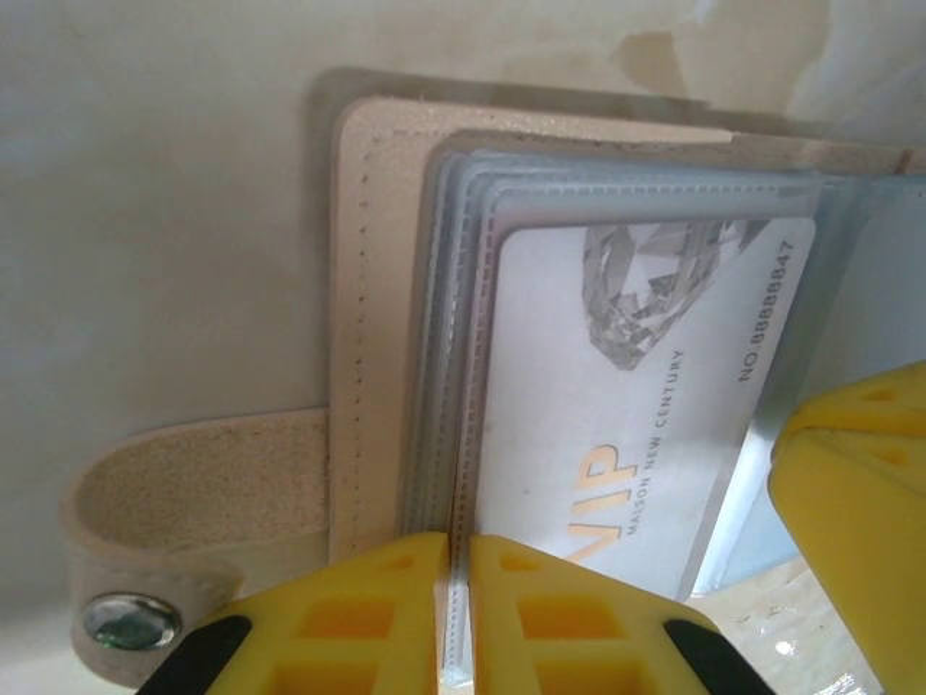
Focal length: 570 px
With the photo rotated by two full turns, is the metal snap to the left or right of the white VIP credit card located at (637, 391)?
Left.

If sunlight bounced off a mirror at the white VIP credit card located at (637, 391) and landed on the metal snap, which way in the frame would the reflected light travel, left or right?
Left.

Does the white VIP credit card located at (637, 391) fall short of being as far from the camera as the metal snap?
No.

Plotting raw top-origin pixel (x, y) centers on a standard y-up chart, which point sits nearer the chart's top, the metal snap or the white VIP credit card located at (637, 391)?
The metal snap.

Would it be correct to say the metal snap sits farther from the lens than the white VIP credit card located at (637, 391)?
No.

